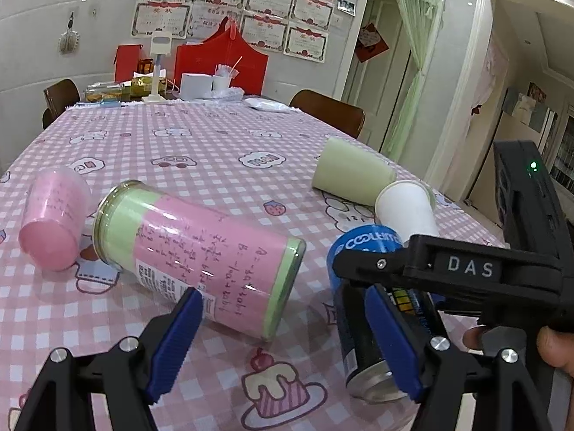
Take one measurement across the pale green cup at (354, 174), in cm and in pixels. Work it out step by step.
Actual size ≈ 7.4 cm
Endpoints: (346, 199), (365, 148)
Size in the image = √((365 - 346)² + (199 - 148)²) = 54 px
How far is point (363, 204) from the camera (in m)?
0.357
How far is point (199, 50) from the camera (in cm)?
91.5
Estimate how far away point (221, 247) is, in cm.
13.9
